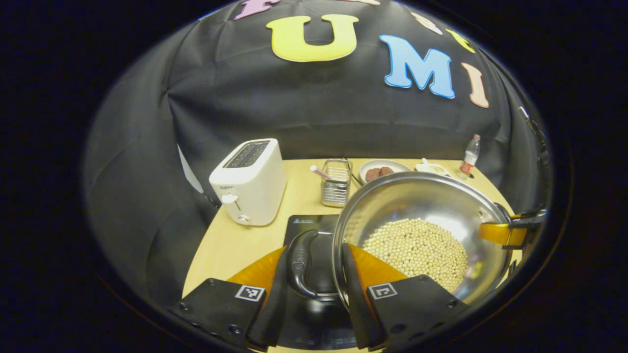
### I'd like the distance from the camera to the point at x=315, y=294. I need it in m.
0.089

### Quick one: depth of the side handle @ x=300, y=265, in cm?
10.9

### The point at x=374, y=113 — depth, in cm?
54.3

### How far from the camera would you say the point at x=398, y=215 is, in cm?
22.1

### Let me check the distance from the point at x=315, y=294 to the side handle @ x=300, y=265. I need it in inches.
1.2

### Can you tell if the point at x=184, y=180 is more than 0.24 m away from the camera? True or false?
True

